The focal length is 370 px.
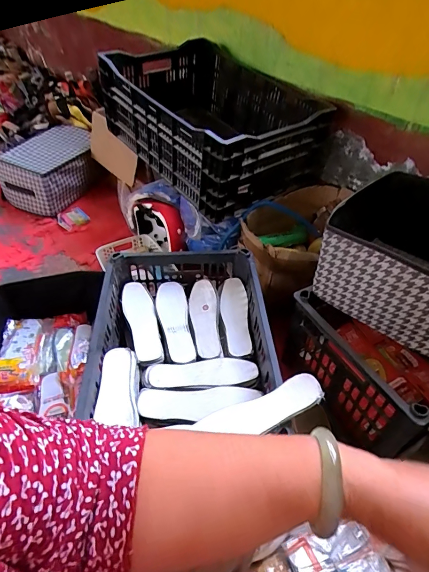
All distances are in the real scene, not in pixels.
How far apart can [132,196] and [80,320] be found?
45.2cm

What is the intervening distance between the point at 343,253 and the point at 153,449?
52.4cm

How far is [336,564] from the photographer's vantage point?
2.133 ft

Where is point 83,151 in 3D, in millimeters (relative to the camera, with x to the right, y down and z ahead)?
(-569, -585, 1597)

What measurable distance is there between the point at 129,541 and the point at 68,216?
1.427 meters

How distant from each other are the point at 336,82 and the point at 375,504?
106.1 cm

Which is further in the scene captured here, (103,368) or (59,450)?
(103,368)

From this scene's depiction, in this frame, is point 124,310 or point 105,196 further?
point 105,196

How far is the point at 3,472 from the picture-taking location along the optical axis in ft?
0.697

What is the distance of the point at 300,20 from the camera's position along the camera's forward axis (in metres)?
1.014

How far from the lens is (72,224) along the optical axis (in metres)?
1.480

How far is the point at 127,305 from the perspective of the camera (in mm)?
884

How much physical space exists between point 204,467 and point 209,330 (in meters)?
0.574

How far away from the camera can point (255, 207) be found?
3.363ft

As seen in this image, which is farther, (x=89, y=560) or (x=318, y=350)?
(x=318, y=350)

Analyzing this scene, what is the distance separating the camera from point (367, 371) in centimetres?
68.9

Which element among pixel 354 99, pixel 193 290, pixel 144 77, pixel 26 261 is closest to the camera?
pixel 193 290

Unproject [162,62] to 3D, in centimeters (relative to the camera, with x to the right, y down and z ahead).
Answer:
(-17.0, -72.6, 119.4)

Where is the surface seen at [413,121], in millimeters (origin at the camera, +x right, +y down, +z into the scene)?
(483, -399, 892)

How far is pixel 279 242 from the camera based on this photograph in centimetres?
105.6

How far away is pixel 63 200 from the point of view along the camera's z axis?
159.1 cm

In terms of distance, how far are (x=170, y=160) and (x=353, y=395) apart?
788 millimetres

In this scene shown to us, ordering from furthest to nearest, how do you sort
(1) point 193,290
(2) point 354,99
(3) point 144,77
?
(3) point 144,77 → (2) point 354,99 → (1) point 193,290
